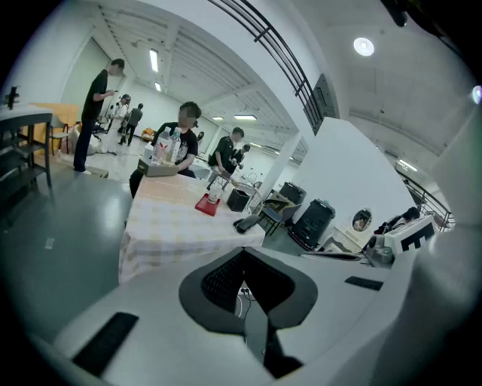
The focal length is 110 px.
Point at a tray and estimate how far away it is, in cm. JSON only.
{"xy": [206, 206], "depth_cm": 56.3}
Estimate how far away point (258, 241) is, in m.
0.579
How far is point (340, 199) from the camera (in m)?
2.225
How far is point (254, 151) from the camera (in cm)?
541.1
